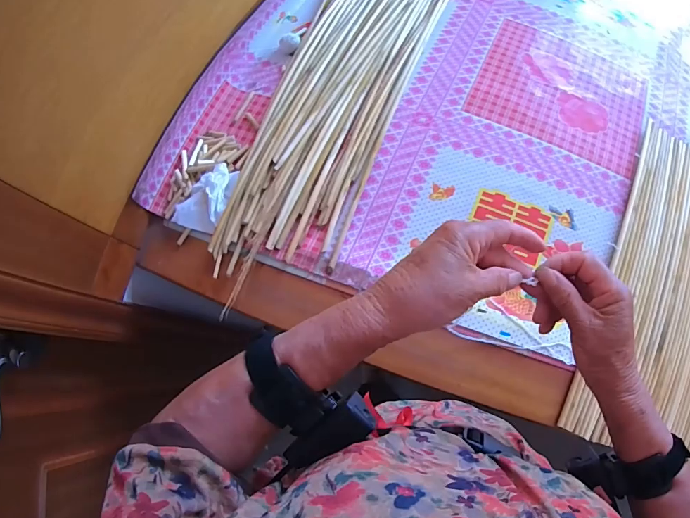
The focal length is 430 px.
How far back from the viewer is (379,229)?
58.7cm

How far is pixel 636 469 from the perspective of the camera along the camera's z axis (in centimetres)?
25.3

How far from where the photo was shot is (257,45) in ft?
2.197

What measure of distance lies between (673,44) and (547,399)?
2.470 feet

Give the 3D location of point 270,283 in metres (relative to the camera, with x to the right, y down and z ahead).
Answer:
(-0.102, 0.031, 0.587)

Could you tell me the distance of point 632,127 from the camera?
22.82 inches

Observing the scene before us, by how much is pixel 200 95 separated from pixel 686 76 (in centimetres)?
86.6

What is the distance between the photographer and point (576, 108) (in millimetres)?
600

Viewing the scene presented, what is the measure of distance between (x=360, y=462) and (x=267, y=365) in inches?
3.39

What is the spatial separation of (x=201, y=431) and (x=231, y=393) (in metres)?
0.035

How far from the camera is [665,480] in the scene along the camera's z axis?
234mm

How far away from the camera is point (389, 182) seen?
603 millimetres

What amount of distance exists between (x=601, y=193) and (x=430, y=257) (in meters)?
0.435

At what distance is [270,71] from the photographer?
2.193 ft

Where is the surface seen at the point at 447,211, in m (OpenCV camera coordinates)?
(0.139, -0.067, 0.585)

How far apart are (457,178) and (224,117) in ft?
1.258

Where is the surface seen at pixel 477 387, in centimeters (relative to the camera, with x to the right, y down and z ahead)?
(16.7, 16.6, 52.0)

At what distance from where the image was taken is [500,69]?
63.0 cm
